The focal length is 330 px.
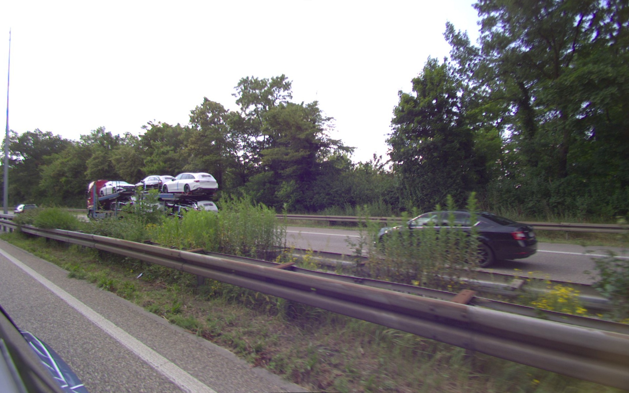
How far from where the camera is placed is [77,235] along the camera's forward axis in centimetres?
806

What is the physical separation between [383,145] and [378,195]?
4903 mm

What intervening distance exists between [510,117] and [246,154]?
24.7 metres

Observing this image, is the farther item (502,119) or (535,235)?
(502,119)

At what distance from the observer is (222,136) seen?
36681 millimetres

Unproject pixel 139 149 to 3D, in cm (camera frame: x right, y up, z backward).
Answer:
(-2381, 618, -4564)

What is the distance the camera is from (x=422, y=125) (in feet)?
63.4

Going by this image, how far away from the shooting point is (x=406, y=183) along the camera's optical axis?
20758 millimetres

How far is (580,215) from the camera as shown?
49.4 ft

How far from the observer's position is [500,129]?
30.2 m

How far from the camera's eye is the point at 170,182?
898 inches

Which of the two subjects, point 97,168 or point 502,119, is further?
point 97,168

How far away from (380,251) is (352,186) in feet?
42.4

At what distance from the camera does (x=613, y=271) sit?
327 cm

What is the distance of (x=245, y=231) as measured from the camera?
6.06m

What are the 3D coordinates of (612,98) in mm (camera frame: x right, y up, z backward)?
(10820, 3359, -11685)

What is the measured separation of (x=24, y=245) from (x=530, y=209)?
71.6 ft

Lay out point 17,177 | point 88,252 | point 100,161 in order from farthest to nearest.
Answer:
point 17,177, point 100,161, point 88,252

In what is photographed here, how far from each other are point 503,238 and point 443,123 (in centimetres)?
1237

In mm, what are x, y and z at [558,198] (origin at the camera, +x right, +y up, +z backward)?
(12289, -149, -16143)

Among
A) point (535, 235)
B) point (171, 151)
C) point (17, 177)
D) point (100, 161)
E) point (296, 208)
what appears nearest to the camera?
point (535, 235)

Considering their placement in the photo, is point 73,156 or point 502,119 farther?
point 73,156

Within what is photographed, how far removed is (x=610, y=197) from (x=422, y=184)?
28.1ft
